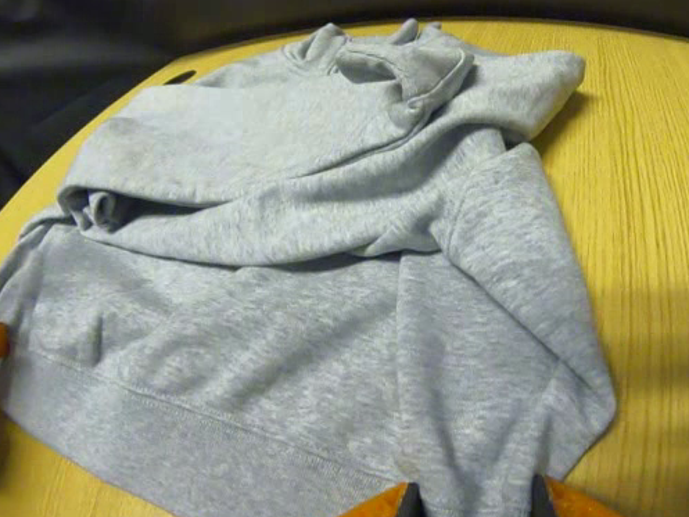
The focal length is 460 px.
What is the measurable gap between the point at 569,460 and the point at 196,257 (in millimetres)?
219

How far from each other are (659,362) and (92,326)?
0.285 metres

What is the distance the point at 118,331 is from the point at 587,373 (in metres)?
0.233

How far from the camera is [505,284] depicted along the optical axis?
17.1cm

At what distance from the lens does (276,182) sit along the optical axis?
243 millimetres

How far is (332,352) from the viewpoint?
186 millimetres

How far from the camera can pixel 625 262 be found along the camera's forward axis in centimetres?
18.1

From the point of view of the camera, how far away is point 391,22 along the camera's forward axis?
0.515 meters

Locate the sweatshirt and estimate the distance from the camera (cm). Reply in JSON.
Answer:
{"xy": [298, 286], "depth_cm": 21.3}

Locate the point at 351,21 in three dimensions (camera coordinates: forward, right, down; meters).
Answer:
(0.548, -0.016, -0.377)

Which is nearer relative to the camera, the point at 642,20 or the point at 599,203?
the point at 599,203

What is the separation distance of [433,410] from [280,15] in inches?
24.95

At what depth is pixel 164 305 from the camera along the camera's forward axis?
9.12 inches

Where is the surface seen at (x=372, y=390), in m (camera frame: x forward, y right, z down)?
(0.169, 0.010, 0.059)

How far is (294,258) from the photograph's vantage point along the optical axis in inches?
8.63

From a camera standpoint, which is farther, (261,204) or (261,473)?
(261,204)

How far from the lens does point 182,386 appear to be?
0.191 metres

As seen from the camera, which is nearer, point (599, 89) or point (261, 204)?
point (261, 204)
